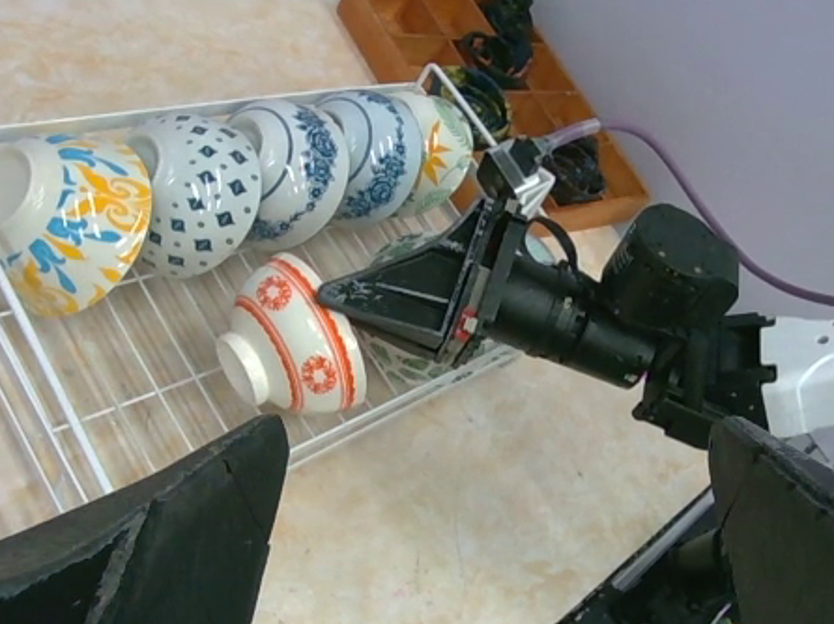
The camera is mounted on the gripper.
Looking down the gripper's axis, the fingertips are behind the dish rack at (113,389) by 22 centimeters.
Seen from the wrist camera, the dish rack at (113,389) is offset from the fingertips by 27 centimeters to the left.
